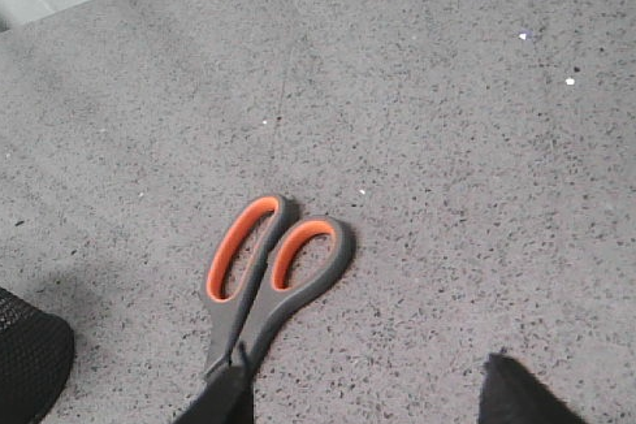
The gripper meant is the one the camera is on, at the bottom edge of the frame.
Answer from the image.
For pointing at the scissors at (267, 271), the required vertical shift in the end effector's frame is down.
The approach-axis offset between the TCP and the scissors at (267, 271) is 196 mm.
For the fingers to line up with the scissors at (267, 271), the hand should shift 50 mm to the left.
